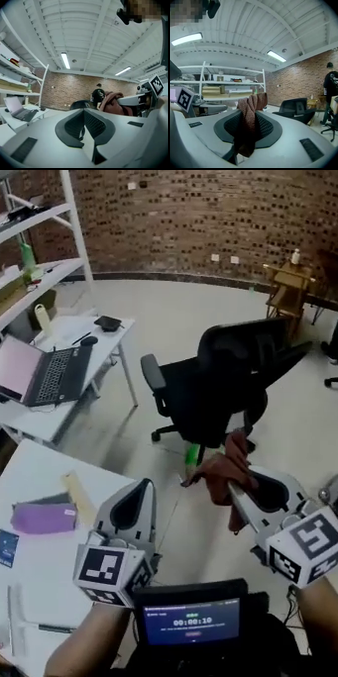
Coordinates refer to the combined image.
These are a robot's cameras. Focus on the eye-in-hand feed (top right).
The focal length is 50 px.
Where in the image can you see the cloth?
[249,114]

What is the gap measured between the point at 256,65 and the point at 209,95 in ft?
9.69

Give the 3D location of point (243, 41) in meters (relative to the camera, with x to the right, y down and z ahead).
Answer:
(-0.407, -1.868, 1.751)

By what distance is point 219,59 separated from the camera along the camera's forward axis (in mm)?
1997

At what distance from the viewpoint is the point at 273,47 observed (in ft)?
7.10

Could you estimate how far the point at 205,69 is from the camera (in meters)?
1.19

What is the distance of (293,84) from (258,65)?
8.554ft

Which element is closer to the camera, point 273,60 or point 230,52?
point 230,52

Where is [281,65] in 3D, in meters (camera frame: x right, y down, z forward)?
(2.168, -1.417, 3.497)

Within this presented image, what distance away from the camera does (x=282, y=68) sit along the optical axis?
138.17 inches

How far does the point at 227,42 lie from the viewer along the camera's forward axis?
1.58m

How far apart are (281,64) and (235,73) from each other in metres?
3.47

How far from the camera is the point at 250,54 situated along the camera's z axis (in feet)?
8.86

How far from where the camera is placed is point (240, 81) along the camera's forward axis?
5.311ft

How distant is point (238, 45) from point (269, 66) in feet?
8.83

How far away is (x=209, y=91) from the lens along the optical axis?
1.06 m

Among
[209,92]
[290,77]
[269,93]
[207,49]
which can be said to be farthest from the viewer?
[269,93]

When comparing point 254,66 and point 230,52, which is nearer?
point 230,52
